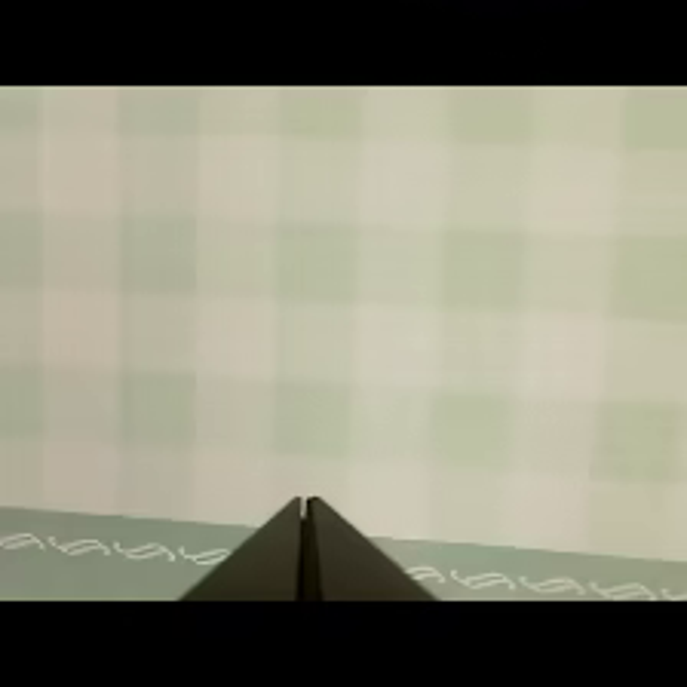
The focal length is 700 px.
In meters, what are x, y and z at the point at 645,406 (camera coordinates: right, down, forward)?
(0.175, 0.012, 0.355)

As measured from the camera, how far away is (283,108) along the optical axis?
0.343 metres

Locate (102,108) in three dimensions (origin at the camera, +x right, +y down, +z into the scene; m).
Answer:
(-0.096, -0.134, 0.346)

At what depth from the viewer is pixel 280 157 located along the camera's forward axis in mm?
346

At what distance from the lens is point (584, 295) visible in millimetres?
349

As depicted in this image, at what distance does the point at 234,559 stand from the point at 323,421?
0.219m

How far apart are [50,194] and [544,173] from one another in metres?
0.244

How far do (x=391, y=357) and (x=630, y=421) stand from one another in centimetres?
12.6

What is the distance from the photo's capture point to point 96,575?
0.388 m

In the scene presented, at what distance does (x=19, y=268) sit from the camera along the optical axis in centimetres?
36.1

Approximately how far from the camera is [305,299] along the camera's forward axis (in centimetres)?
35.5

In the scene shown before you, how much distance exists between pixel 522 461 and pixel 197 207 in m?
0.210

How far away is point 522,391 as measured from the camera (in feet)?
1.174

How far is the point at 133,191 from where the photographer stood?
35.1 cm

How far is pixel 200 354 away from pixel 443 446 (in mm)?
134

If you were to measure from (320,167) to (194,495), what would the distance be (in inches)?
7.16

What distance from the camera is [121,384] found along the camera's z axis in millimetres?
369

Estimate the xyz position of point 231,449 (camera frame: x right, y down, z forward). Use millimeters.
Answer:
(-35, 36, 371)
